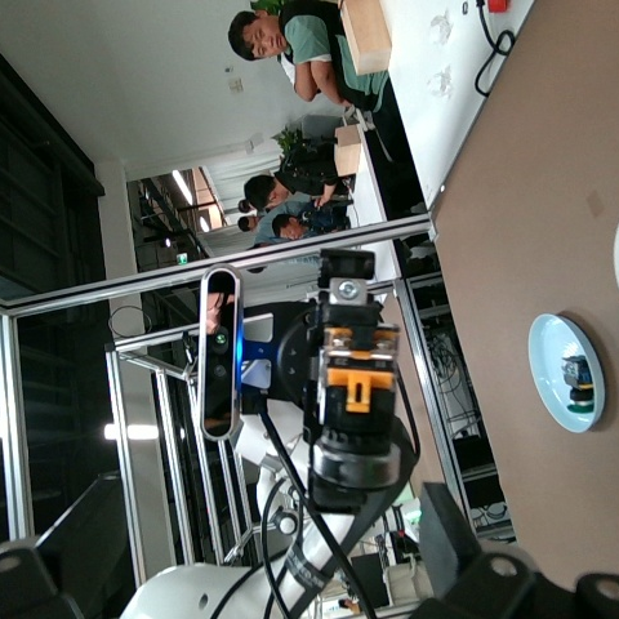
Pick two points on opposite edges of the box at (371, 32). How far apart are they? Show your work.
Real span ~ 11.1 cm
Opposite edges: (348, 39), (387, 29)
Span in the image = sqrt((387 - 348)**2 + (39 - 29)**2) = 40 px
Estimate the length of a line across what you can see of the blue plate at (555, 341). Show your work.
Real span ~ 18.5 cm
Opposite edges: (545, 314), (587, 430)
Span in the image = sqrt((587 - 545)**2 + (430 - 314)**2) = 123 px
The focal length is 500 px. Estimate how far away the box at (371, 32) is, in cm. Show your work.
Depth = focal length * real span / span in the image = 500 * 11.1 / 40 = 138.8 cm
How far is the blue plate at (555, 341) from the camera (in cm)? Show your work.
Depth = focal length * real span / span in the image = 500 * 18.5 / 123 = 75.2 cm
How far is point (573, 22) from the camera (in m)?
0.609
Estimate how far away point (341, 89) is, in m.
2.508
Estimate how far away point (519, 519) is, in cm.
115.3
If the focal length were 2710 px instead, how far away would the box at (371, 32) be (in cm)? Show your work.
Depth = focal length * real span / span in the image = 2710 * 11.1 / 40 = 752.0 cm
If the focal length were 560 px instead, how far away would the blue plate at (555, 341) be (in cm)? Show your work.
Depth = focal length * real span / span in the image = 560 * 18.5 / 123 = 84.2 cm
